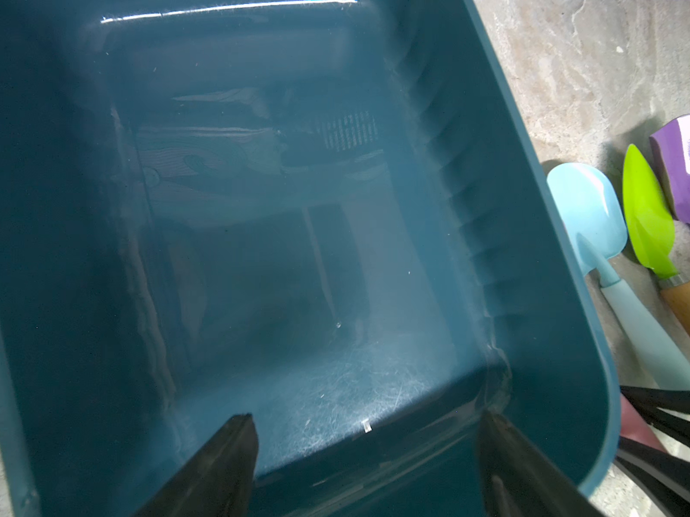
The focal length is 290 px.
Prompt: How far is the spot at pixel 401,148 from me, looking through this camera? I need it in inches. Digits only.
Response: 8.2

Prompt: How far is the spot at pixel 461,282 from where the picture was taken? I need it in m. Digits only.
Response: 0.199

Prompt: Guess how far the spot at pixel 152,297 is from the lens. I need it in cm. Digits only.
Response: 17.3

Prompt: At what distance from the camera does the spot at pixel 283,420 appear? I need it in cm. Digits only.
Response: 17.3

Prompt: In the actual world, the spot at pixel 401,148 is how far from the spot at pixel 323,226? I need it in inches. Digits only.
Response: 3.1

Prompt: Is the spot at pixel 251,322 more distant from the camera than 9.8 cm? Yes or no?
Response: Yes

